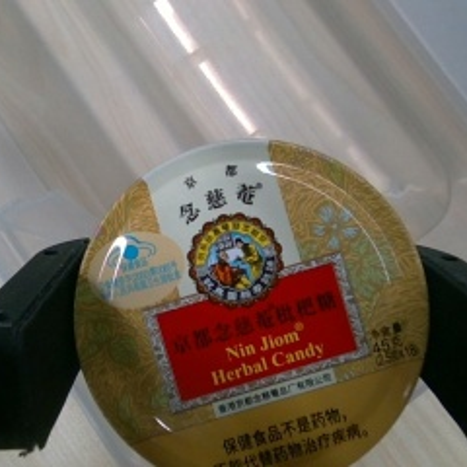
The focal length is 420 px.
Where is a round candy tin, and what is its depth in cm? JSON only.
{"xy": [250, 312], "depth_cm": 7.8}
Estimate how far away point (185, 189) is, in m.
0.08
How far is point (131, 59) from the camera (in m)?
0.22
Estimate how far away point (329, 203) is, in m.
0.08
